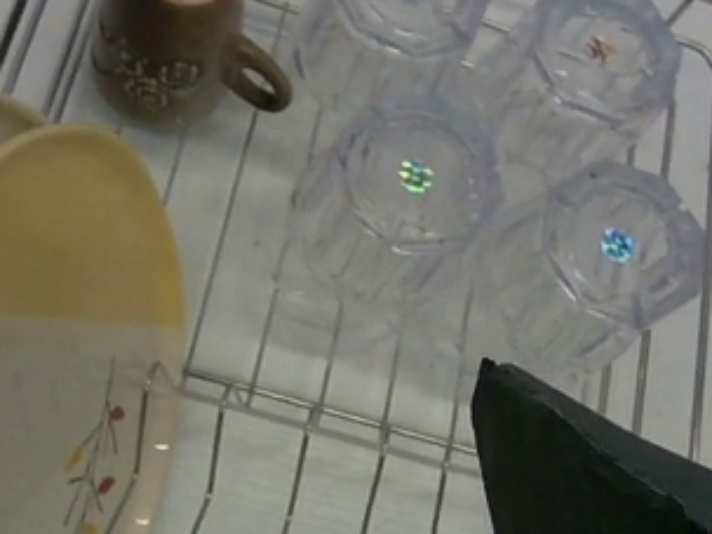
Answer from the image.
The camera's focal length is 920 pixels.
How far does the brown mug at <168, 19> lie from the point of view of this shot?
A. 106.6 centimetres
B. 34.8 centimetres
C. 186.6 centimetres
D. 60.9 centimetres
B.
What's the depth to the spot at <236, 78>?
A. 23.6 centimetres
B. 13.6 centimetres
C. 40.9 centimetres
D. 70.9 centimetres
C.
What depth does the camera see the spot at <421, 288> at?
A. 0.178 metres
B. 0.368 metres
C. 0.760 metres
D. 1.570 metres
B.
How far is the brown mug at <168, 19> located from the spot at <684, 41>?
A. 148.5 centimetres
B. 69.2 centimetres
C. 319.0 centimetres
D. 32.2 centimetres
D.
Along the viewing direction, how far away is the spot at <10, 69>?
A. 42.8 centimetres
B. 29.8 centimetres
A.
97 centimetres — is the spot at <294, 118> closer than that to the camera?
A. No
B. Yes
B.
